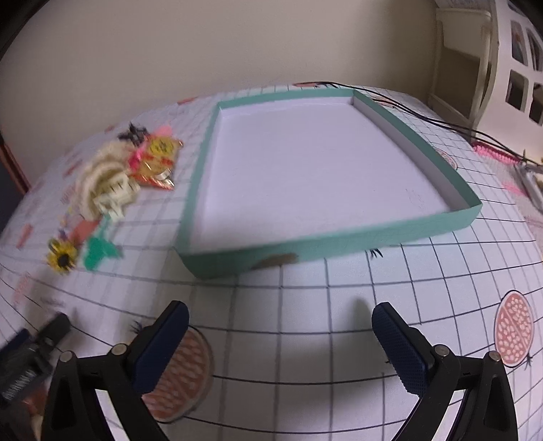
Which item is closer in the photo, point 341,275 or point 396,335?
point 396,335

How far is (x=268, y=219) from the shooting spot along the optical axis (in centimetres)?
17.0

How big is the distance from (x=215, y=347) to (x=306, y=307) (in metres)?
0.059

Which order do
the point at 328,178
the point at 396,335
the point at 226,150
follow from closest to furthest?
the point at 396,335 → the point at 328,178 → the point at 226,150

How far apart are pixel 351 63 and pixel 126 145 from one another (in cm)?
52.8

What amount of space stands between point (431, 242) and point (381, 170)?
9.0 cm

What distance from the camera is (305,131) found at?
0.262m

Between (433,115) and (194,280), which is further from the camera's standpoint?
(433,115)

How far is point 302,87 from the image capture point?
16.92 inches

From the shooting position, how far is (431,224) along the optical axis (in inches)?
4.99

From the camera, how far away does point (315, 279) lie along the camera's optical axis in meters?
0.133

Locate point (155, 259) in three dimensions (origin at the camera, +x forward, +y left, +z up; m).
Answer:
(0.158, 0.093, -0.030)

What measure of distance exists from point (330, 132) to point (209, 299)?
234 millimetres

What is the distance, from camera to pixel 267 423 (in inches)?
3.06

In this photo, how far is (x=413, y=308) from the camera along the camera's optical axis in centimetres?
10.9

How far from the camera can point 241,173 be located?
21.5 centimetres

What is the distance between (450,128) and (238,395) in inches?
18.34

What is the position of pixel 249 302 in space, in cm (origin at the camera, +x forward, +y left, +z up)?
(12.8, 1.4, -5.0)

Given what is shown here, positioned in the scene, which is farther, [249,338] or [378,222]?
[378,222]

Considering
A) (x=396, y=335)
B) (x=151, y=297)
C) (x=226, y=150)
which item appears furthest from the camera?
(x=226, y=150)

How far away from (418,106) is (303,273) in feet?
1.498

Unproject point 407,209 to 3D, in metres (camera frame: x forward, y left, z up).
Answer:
(0.161, -0.113, 0.011)

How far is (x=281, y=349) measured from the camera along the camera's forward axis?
0.106 metres
